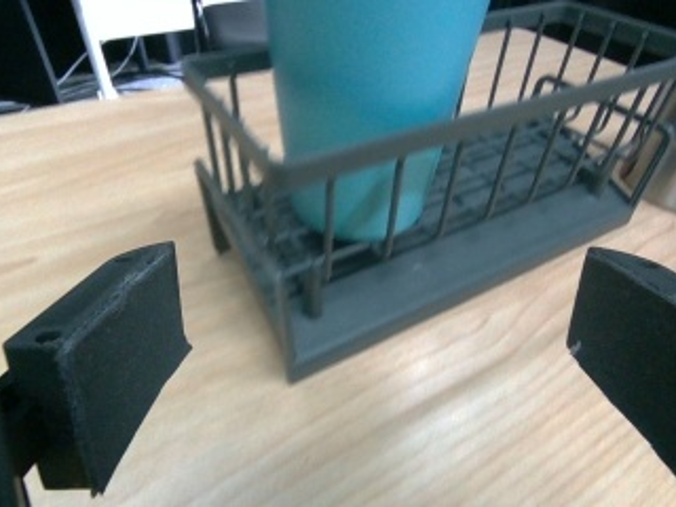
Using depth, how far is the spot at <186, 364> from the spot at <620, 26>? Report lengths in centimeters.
28.2 cm
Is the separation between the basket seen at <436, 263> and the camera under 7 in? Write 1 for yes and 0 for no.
0
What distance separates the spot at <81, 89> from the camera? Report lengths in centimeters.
172.3 cm
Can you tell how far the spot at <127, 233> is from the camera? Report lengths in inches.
10.2 in
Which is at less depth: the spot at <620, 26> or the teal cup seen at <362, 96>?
the teal cup seen at <362, 96>
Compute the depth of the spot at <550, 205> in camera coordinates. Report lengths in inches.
10.2 in
